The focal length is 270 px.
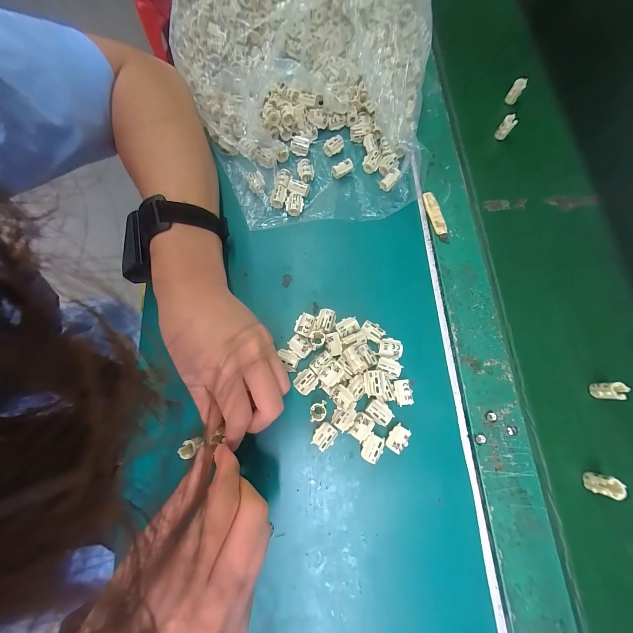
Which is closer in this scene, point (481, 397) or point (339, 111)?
point (481, 397)

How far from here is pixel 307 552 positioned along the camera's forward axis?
0.22 metres

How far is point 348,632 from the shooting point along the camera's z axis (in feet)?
0.68

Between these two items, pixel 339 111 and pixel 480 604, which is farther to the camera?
pixel 339 111

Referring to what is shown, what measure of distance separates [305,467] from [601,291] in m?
0.36

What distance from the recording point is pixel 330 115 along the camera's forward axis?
31.1 cm

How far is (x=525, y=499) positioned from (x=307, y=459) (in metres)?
0.18

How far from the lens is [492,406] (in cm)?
24.3

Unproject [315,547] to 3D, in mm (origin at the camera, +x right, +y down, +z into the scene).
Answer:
(-1, 191, 223)

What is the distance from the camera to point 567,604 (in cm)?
20.5

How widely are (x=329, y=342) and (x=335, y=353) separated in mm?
12

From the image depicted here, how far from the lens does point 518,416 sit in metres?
0.24

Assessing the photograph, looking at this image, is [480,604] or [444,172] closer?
[480,604]

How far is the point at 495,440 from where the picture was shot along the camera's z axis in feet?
0.77

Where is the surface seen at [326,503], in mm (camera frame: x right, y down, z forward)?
(9, 161, 231)

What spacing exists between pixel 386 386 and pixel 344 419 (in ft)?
0.15

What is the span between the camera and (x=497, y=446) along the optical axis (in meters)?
0.23

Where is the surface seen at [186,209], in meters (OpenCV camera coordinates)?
(-0.123, -0.101, 0.254)

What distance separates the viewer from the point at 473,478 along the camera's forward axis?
232mm

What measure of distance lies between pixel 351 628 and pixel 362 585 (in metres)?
0.03
